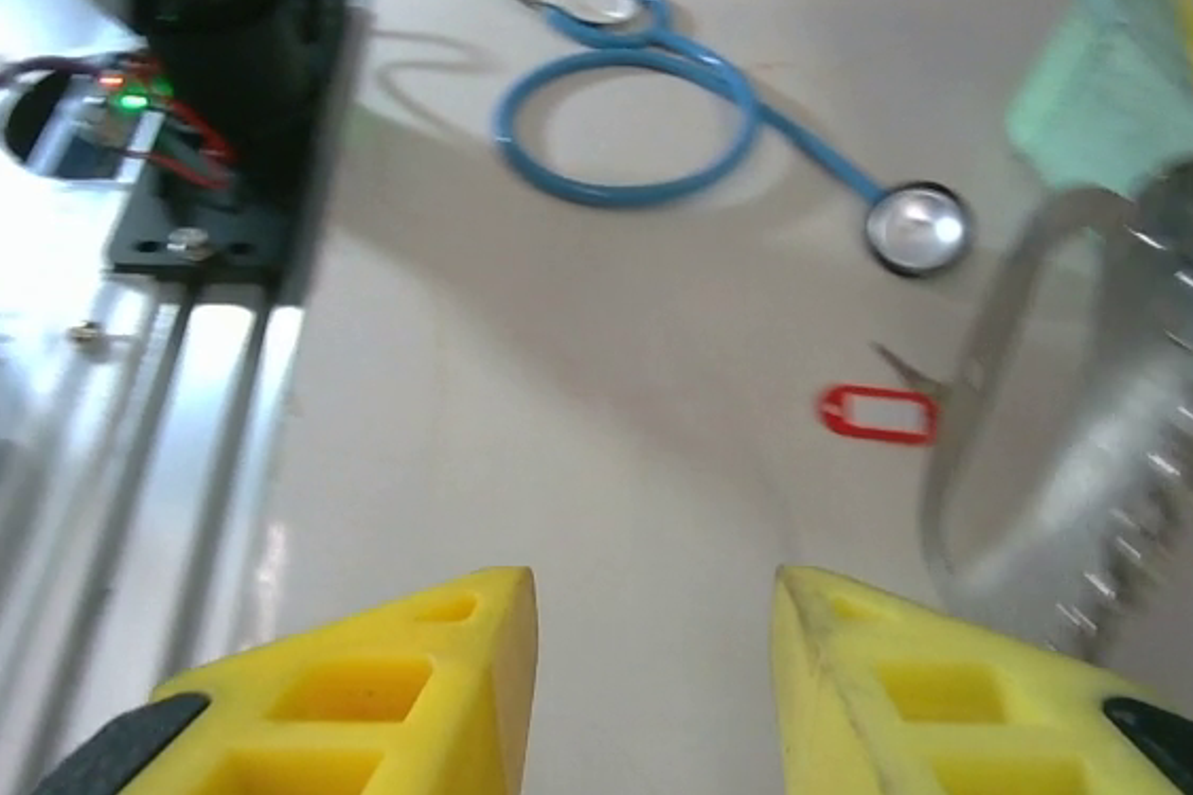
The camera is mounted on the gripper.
Input: If air were blown at the round metal disc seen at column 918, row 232 from the outside inward toward the photo's middle, which way would the round metal disc be pushed, right or left?
Output: left
Input: If the red-tagged key seen at column 857, row 412 had to be moved to sit on the centre marker, should it go right or left?
Output: left
